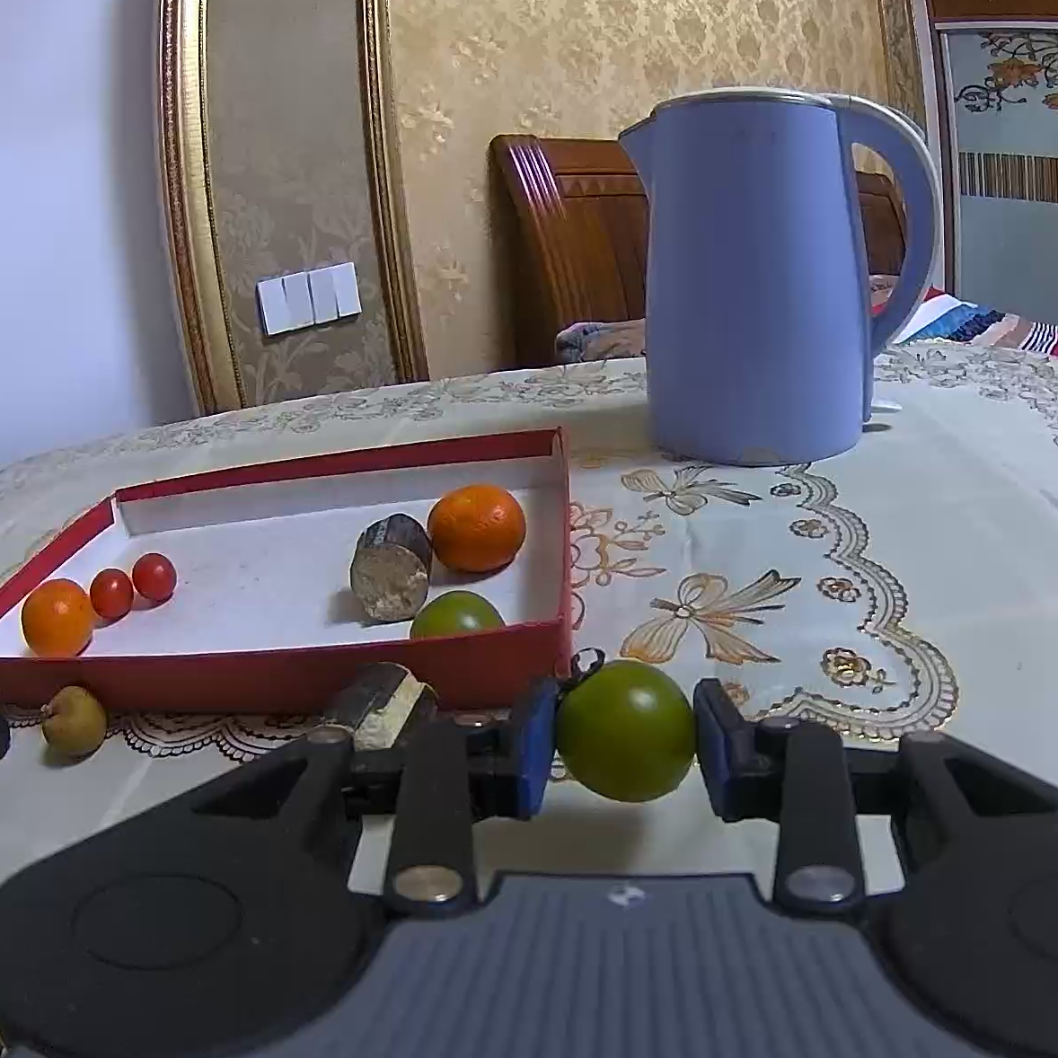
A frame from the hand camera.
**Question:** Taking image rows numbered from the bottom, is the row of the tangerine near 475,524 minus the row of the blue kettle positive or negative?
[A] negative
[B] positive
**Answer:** A

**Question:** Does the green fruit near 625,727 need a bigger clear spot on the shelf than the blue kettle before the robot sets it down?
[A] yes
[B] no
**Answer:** B

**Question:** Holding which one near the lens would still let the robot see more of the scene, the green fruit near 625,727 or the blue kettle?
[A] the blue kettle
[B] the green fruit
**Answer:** B

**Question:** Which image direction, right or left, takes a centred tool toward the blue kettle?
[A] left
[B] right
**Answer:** B

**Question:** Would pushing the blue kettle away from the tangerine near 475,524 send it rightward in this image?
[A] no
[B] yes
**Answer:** B

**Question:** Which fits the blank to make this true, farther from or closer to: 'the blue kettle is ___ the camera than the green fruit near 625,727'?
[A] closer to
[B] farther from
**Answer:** B

